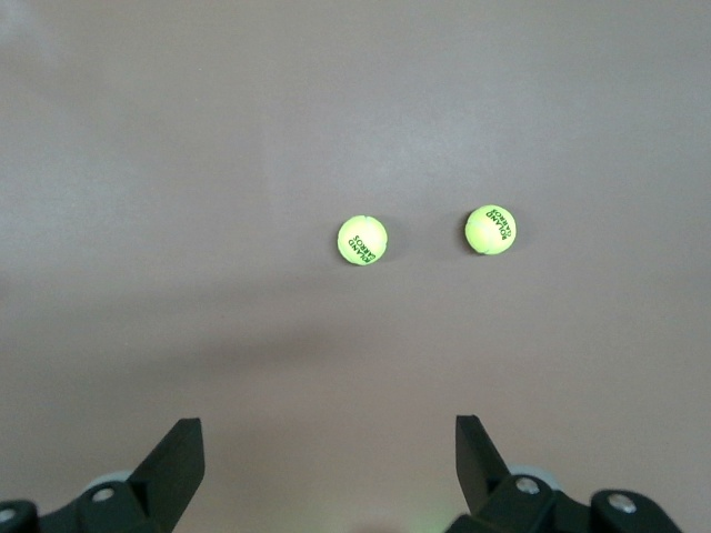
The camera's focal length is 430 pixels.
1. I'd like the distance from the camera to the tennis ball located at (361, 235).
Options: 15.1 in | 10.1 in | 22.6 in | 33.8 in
22.6 in
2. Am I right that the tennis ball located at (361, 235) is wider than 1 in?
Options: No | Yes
Yes
